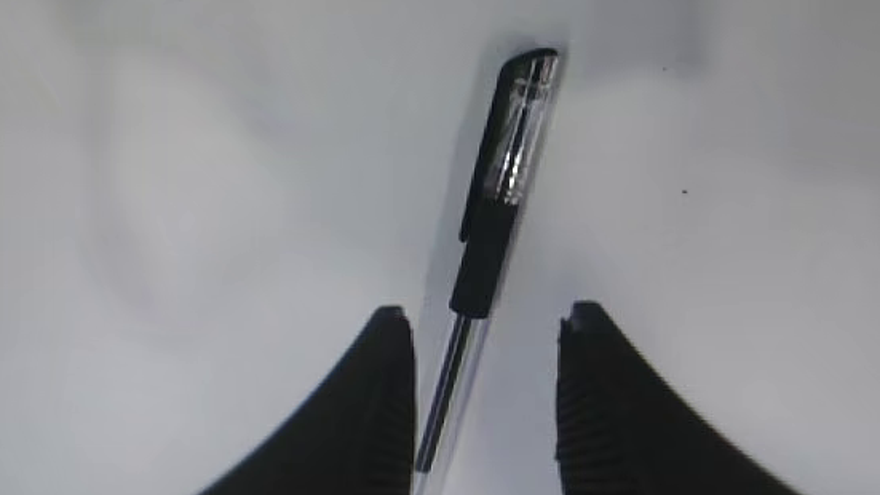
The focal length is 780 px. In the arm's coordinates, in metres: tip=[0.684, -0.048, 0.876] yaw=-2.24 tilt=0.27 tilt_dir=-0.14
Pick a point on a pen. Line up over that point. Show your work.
Pen: pixel (521, 101)
Spot straight below the gripper: (514, 207)
Gap right in the picture ~ 0.001 m
Gap up in the picture ~ 0.026 m
Picture right, in the arm's axes = (cos(yaw), sin(yaw)) = (cos(-2.24), sin(-2.24)) = (-0.620, -0.784)
Picture up, in the arm's axes = (-sin(yaw), cos(yaw)) = (0.784, -0.620)
Move = gap right * picture right + gap up * picture up = 0.001 * (-0.620, -0.784) + 0.026 * (0.784, -0.620) = (0.020, -0.017) m
Goal = tip + move = (0.684, -0.048) + (0.020, -0.017) = (0.704, -0.065) m
Distance to move = sqrt(0.020**2 + (-0.017)**2) = 0.026 m
Lined up to begin with (within 0.02 m)? 0.026 >= 0.02, so no
